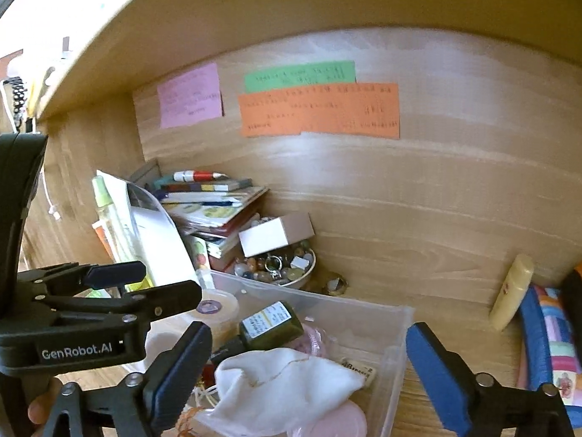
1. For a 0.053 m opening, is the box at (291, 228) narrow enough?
yep
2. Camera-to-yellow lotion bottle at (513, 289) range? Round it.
0.23 m
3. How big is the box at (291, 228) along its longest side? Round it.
0.10 m
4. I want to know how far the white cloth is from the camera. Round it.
0.16 m
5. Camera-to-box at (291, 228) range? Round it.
0.31 m
